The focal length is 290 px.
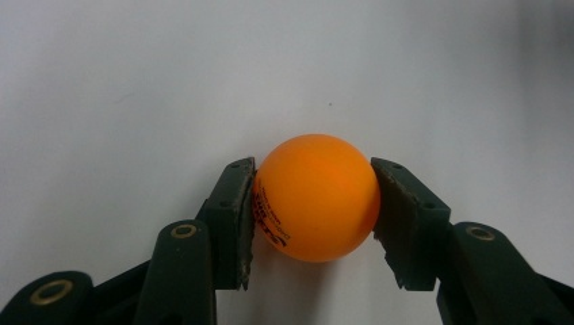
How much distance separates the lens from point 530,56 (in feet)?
0.56

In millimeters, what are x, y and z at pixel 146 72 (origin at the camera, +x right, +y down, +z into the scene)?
(-62, -40, 129)

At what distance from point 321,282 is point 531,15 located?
210mm

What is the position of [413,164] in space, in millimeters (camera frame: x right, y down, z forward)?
(59, 1, 136)

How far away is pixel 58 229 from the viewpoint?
0.10m

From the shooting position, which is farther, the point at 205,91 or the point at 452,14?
the point at 452,14

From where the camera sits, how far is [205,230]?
66mm

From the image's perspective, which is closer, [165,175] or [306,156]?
[306,156]

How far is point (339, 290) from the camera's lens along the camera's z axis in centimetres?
11.3

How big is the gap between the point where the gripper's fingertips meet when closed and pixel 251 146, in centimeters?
3.1

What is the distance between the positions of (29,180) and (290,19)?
0.439ft

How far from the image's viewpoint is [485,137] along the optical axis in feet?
0.48

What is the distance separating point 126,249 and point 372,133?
0.370 feet

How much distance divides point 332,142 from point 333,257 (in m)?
0.03

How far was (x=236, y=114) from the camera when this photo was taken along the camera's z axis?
13.0 cm

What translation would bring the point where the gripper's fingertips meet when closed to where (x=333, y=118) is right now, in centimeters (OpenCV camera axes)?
(1.2, -2.8, 2.4)

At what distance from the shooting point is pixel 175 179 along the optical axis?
11.6 cm

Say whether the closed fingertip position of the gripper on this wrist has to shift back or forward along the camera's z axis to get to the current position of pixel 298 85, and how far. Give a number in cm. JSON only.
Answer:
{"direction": "forward", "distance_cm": 2.6}

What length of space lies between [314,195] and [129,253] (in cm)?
7.7

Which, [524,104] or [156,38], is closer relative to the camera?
[156,38]

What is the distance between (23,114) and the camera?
0.12 meters

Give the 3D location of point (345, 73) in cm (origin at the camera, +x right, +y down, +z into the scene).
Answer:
(2.9, -4.4, 14.7)

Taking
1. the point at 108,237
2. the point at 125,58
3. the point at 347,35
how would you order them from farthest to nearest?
the point at 347,35 → the point at 125,58 → the point at 108,237

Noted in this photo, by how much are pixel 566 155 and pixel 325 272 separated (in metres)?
0.14

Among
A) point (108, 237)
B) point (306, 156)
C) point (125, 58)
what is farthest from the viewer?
point (125, 58)

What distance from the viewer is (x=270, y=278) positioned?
110mm

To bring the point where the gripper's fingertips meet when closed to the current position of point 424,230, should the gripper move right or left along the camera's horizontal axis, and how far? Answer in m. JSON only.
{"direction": "right", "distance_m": 0.022}
